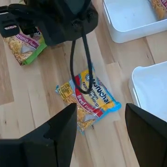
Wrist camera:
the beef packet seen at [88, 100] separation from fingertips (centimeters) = 25
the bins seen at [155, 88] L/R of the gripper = right
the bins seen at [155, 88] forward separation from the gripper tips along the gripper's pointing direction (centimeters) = 26
